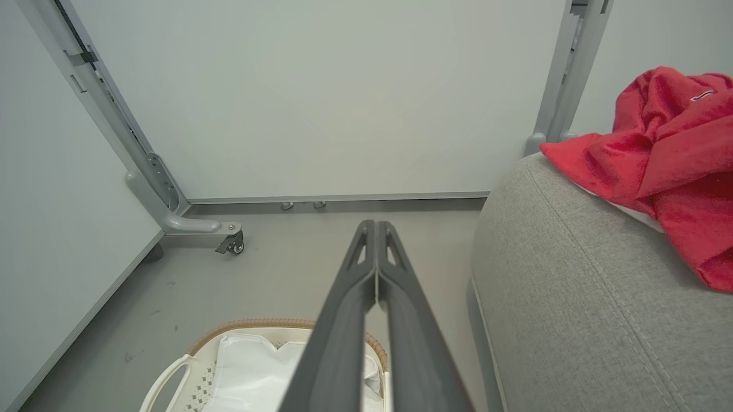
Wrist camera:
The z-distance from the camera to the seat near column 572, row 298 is 9.3 inches.
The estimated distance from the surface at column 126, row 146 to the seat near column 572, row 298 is 34.8 inches.
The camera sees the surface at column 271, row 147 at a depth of 27.7 inches.
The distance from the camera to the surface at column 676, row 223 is 7.8 inches.
